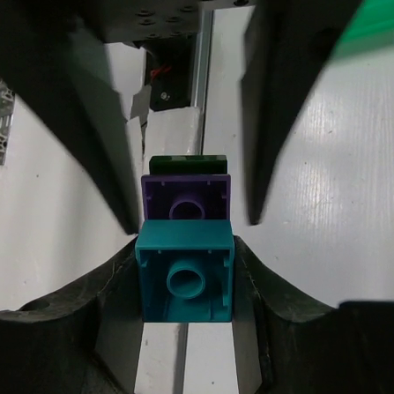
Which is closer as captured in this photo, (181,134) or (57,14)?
(57,14)

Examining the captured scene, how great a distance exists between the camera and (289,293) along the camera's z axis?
0.08 meters

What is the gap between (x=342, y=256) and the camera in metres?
0.34

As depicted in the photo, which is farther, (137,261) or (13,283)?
(13,283)

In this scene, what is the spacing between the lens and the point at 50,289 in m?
0.60

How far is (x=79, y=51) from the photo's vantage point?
9.0cm

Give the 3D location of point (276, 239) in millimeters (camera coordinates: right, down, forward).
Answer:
(89, 47, 385)

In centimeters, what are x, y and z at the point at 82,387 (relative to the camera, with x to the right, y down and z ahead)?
(-2.3, 3.8, 6.8)

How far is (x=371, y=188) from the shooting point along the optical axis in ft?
1.11

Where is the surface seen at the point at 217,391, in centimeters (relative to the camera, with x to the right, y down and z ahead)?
(2.3, 22.3, 39.2)

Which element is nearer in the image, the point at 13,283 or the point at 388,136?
the point at 388,136

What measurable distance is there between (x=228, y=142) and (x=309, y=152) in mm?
109

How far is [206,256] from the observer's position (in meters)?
0.12

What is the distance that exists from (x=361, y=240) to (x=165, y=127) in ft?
0.99

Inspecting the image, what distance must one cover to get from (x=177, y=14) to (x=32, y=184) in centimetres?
65.6

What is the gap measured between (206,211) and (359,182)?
0.27 metres

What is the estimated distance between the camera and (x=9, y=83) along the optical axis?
0.278 ft

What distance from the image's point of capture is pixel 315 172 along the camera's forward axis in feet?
1.23

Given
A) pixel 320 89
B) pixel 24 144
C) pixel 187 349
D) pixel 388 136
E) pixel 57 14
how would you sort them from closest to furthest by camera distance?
pixel 57 14 → pixel 388 136 → pixel 320 89 → pixel 187 349 → pixel 24 144

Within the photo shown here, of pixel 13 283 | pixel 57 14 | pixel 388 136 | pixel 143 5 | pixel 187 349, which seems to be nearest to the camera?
pixel 57 14

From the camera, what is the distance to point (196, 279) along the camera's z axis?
0.390ft

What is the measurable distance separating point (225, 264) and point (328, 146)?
0.985 feet

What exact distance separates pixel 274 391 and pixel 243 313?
22 millimetres
